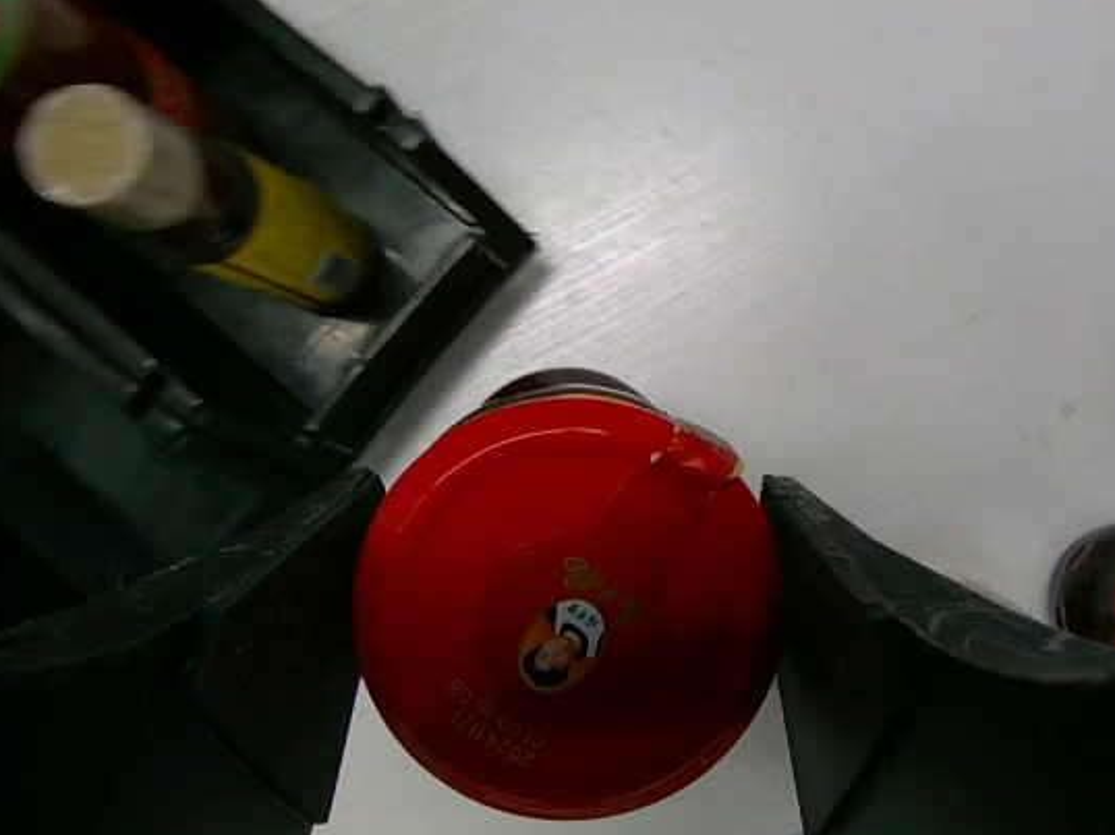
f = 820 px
far object the sauce bottle at pixel column 255, row 226 vs the red lid at pixel column 568, row 583: the sauce bottle
width of the red lid at pixel column 568, row 583 in scene: 63 mm
object width the sauce bottle at pixel column 255, row 226: 33 mm
